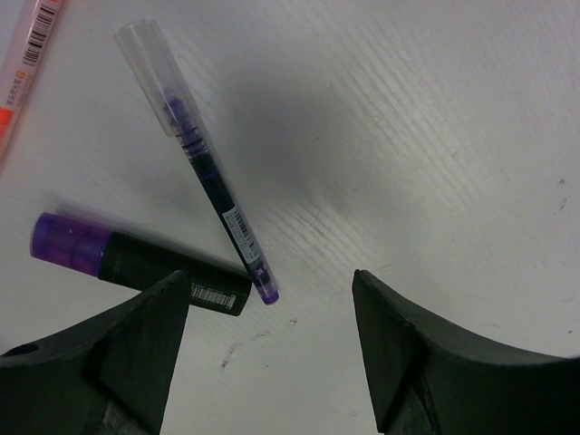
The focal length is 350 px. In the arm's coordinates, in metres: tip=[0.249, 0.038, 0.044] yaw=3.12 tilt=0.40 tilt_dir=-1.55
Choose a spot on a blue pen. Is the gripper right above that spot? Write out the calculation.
Blue pen: pixel (141, 41)
Spot straight below the gripper: (280, 236)
Error right in the picture ≈ -0.056 m
Error up in the picture ≈ 0.090 m
Picture right, in the arm's axes = (cos(yaw), sin(yaw)) = (cos(3.12), sin(3.12)) = (-1.000, 0.022)
Picture up, in the arm's axes = (-sin(yaw), cos(yaw)) = (-0.022, -1.000)
Move = error right × picture right + error up × picture up = -0.056 × (-1.000, 0.022) + 0.090 × (-0.022, -1.000) = (0.054, -0.091) m
Goal = tip + move = (0.249, 0.038) + (0.054, -0.091) = (0.303, -0.053) m
Length of the move = √(0.054² + (-0.091)²) = 0.106 m
Lined up (within 0.02 m)? 0.106 ≥ 0.02, so no
